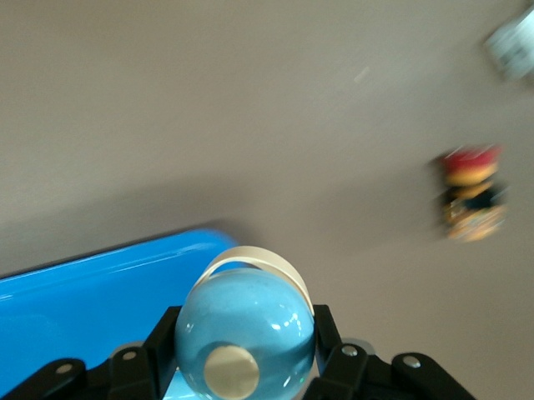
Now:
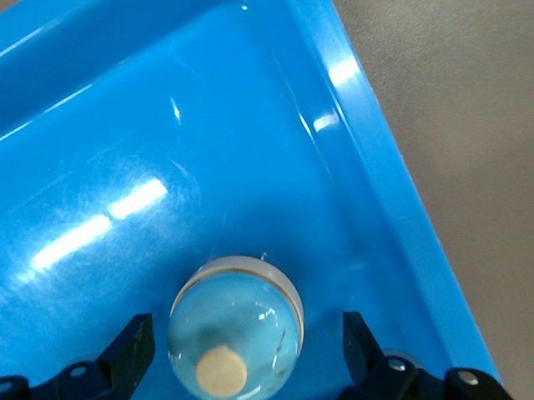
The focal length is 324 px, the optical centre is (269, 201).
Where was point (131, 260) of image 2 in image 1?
hidden
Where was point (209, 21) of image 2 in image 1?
[198, 252]
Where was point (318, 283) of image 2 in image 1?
hidden
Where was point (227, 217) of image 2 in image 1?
hidden
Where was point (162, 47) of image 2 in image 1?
[172, 258]
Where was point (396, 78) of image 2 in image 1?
hidden
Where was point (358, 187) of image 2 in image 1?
hidden
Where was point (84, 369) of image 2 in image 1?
on the gripper
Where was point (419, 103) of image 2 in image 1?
hidden
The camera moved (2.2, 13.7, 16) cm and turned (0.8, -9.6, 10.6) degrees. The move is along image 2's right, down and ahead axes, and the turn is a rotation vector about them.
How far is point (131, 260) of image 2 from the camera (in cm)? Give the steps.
Match in image 1: hidden, so can't triangulate
Depth by eye ≈ 16.2 cm
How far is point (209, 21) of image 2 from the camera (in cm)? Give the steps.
Match in image 1: (198, 252)
Lens distortion: small
Without the rotation = (198, 252) rotated by (-0.8, 9.6, -10.6) degrees = (264, 263)
Disparity in y = 263 - 21 = 242 px
Pixels from centre = 263 - 201 = 62 px
Depth = (focal length · move down - pixels from centre · move ahead) / disparity = (324 · 13.7 - 62 · 16) / 242 = (4438.8 - 992) / 242 = 3446.8 / 242 = 14.2 cm
